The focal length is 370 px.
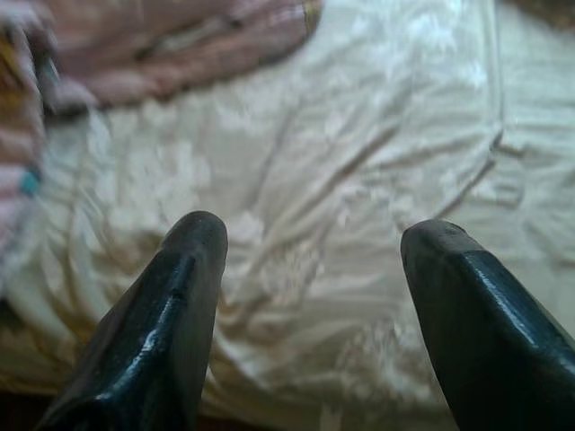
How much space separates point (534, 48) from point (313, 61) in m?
0.367

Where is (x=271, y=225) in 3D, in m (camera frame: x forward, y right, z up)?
(0.356, -0.018, -0.010)

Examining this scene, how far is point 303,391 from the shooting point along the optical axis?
31.7 centimetres

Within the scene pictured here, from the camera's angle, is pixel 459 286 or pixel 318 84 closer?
pixel 459 286

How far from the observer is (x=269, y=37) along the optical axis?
0.469m

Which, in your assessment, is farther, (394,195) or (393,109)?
(393,109)

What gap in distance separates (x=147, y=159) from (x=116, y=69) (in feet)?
0.408

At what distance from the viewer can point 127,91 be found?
0.415 meters

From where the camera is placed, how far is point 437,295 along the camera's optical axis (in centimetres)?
8.1

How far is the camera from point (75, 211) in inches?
13.39

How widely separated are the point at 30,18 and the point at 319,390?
1.386 ft

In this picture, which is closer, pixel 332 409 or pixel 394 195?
pixel 332 409

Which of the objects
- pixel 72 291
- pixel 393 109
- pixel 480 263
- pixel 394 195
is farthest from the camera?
pixel 393 109

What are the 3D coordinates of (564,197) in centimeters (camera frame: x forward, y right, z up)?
(40.7, 31.3, 2.0)

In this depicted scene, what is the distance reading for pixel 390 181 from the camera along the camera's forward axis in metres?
0.401

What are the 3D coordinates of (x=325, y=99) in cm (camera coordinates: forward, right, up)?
(45.7, 4.5, 14.8)

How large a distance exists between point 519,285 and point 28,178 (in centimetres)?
39.5

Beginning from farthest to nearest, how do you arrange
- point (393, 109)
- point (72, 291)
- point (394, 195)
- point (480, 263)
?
1. point (393, 109)
2. point (394, 195)
3. point (72, 291)
4. point (480, 263)

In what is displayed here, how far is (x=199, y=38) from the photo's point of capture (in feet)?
1.422

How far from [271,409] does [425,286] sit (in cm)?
29.6

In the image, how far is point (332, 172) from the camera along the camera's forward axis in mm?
396

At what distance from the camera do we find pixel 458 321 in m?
0.071

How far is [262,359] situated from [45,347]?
189mm
